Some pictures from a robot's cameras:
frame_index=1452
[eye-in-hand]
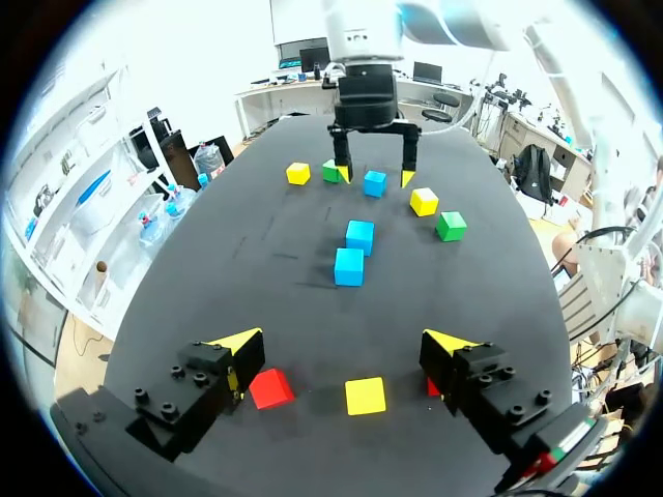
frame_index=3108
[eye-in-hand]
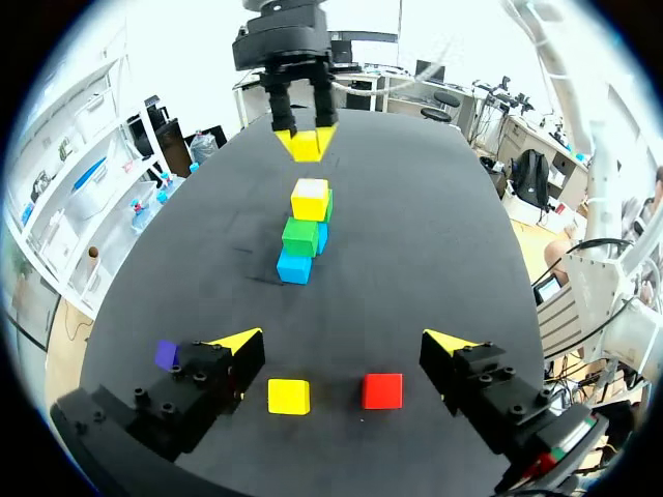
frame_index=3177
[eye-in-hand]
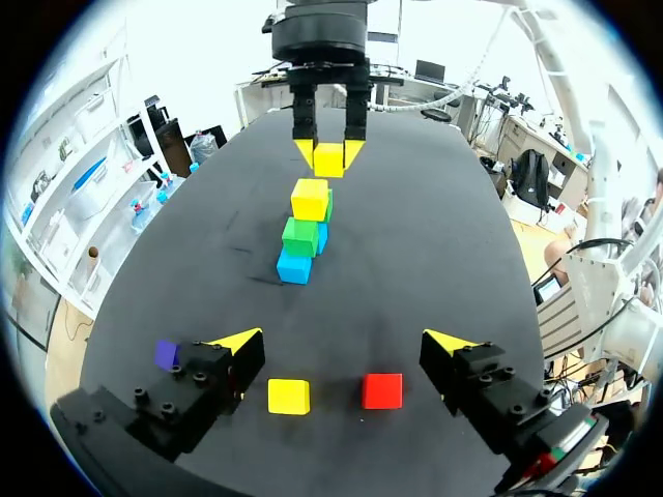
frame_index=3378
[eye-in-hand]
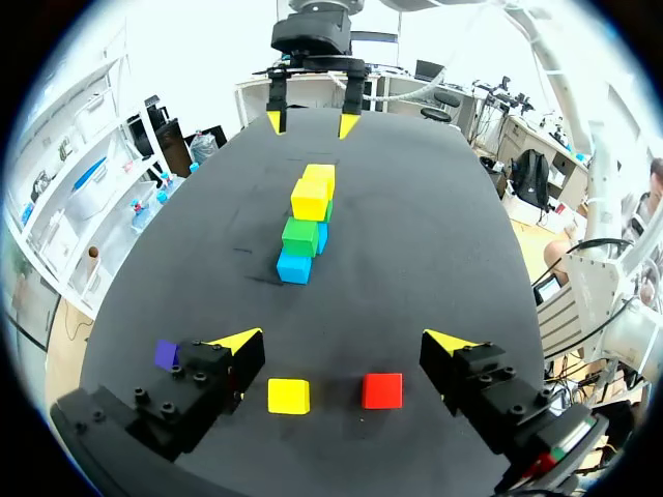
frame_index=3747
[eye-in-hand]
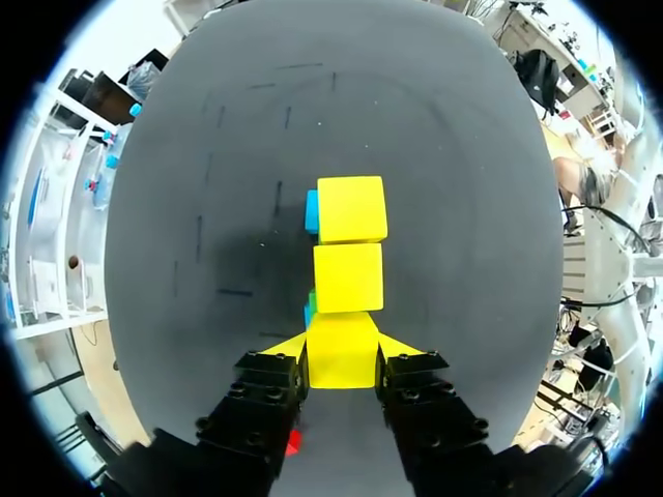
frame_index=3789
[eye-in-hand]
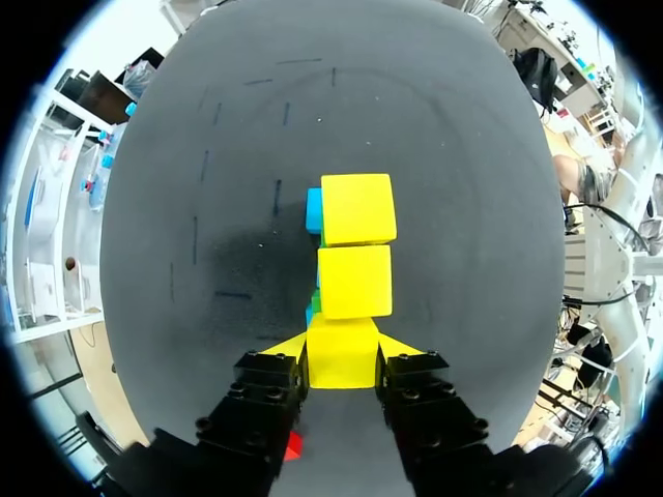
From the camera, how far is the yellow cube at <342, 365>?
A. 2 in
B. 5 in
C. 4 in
C.
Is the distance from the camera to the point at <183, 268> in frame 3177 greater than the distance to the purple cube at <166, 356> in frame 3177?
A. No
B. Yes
B.
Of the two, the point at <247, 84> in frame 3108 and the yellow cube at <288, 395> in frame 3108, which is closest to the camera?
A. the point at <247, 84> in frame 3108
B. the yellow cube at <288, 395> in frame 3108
B.
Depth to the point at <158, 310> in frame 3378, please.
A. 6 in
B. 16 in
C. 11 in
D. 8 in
D.
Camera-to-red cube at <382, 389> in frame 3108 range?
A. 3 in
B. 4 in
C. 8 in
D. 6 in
D.
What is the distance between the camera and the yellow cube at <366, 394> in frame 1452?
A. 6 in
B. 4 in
A.
